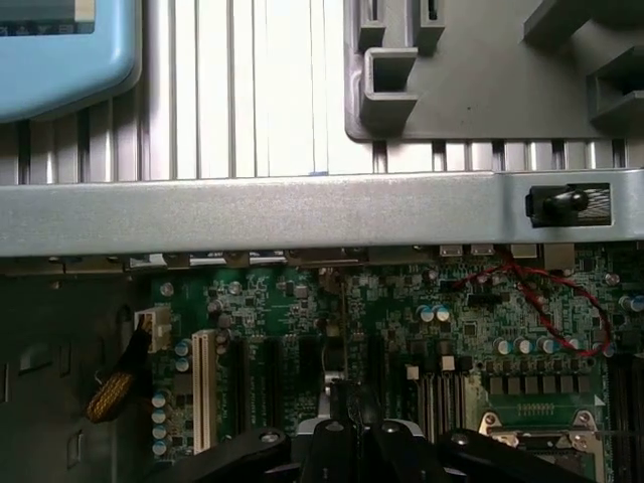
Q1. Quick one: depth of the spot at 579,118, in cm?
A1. 25.7 centimetres

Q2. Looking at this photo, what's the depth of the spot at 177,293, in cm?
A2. 24.1 centimetres

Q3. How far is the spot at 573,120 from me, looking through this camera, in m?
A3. 0.257 metres

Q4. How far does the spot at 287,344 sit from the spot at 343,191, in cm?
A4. 16.8 centimetres

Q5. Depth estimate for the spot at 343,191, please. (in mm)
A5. 89 millimetres

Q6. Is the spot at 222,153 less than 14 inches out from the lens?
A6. Yes

